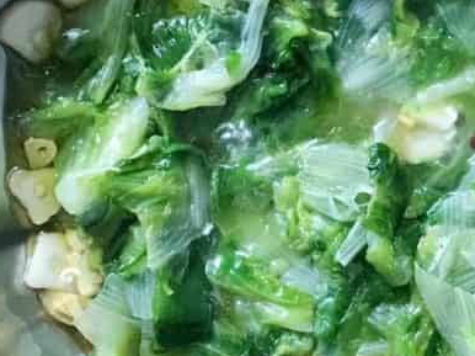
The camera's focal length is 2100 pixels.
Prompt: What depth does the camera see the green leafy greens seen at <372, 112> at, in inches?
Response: 24.8 inches

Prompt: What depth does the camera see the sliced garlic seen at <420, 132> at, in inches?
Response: 24.8 inches

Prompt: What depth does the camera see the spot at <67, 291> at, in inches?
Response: 24.2 inches

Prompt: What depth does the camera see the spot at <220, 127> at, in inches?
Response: 24.7 inches

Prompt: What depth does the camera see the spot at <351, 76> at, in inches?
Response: 24.7 inches

